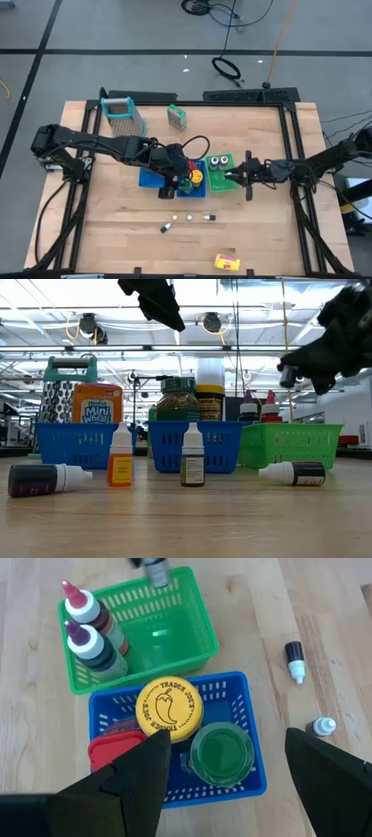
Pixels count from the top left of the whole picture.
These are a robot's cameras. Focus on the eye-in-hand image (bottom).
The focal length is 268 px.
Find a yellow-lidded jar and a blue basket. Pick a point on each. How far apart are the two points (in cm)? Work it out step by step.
Yellow-lidded jar: pixel (169, 707), depth ≈ 19.5 cm
Blue basket: pixel (242, 689), depth ≈ 25.4 cm
Offset across the image ≈ 6.4 cm
Depth offset = 25.4 - 19.5 = 5.9 cm
Straight-line distance = √(offset across the image² + depth offset²) = √(6.4² + 5.9²) = 8.7 cm
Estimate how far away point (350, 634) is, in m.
0.324
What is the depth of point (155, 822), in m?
0.085
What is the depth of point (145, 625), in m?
0.335
